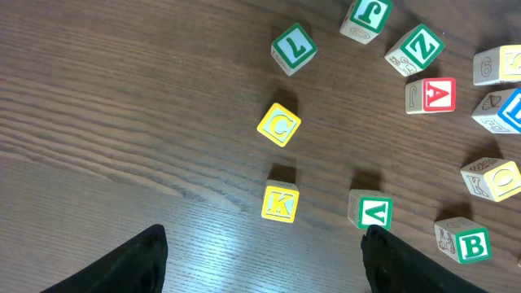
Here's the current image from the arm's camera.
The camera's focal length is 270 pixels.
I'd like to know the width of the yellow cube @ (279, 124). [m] 0.029
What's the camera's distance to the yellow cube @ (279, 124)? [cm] 23.4
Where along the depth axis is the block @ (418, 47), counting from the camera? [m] 0.229
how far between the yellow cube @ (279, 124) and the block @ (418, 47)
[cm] 13.9
